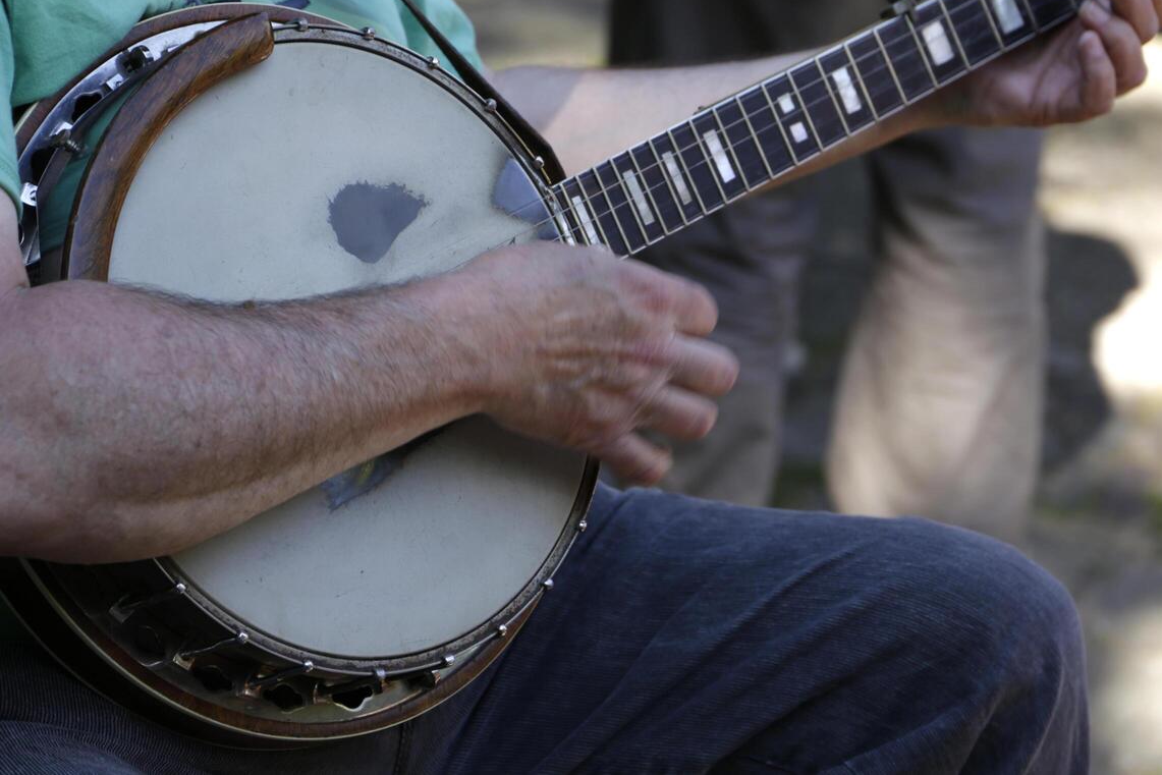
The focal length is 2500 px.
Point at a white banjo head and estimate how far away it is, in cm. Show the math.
Position in the image: (335, 228)
Edges: (287, 36), (416, 652)
Apparent size = sqrt((416 - 287)^2 + (652 - 36)^2) = 629 px
Real size: about 28.2 cm
Depth = focal length * real size / apparent size = 2500 * 28.2 / 629 = 112.1 cm
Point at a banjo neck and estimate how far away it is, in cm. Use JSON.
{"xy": [938, 43], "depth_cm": 131.0}
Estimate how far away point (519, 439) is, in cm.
116.0
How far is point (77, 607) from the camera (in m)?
1.024
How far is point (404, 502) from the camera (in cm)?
112.1
